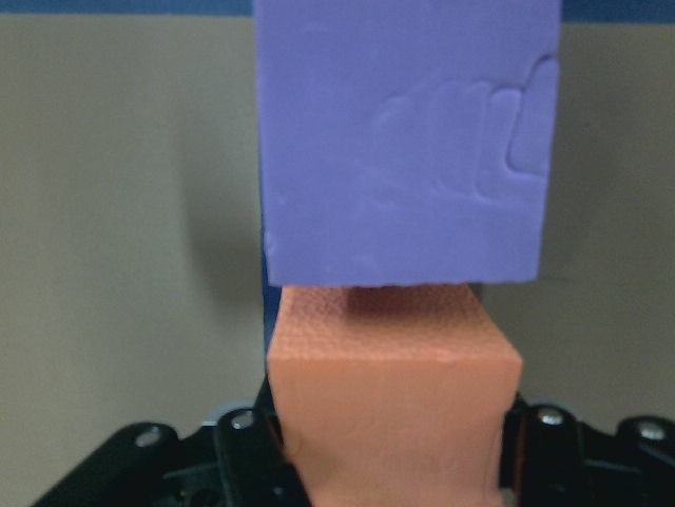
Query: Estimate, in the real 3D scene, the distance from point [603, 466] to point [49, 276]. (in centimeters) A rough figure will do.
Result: A straight line from point [603, 466] to point [49, 276] would be 17 cm long.
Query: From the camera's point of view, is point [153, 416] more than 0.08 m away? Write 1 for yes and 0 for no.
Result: 1
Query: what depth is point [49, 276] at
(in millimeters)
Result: Relative to the camera, point [49, 276] sits at a depth of 172 mm.
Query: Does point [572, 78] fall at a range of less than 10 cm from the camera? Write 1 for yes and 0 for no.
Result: 0
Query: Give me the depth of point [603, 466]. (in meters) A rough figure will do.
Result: From the lens, point [603, 466] is about 0.09 m away.
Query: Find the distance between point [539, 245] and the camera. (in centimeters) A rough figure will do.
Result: Relative to the camera, point [539, 245] sits at a depth of 10 cm.
